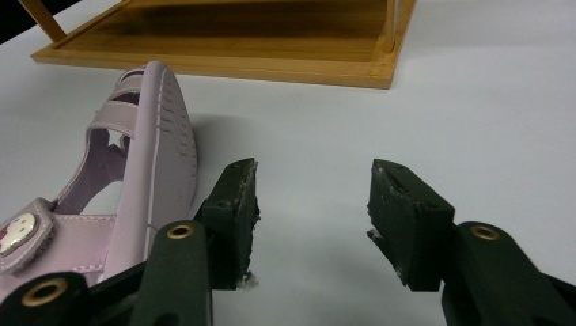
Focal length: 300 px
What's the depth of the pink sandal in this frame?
13.2 cm
